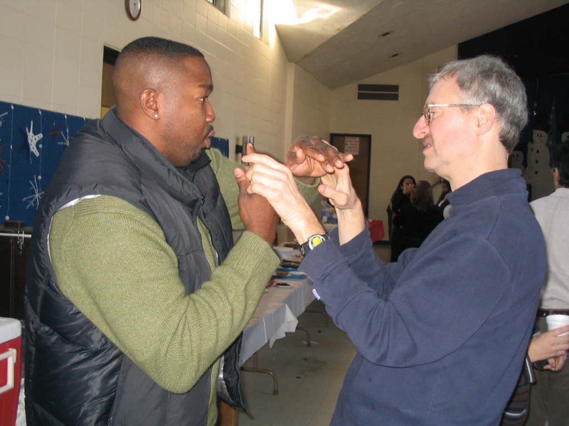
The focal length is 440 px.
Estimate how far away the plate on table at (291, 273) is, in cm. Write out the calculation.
Edges: (273, 275), (306, 277)
Real span ≈ 27.1 cm
Apparent span = √((306 − 273)² + (277 − 275)²) = 33 px
Depth = focal length × real span ÷ apparent span = 440 × 27.1 ÷ 33 = 361.3 cm
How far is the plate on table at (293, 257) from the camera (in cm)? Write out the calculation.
Edges: (281, 257), (301, 257)
Real span ≈ 18.9 cm
Apparent span = 301 − 281 = 20 px
Depth = focal length × real span ÷ apparent span = 440 × 18.9 ÷ 20 = 415.8 cm
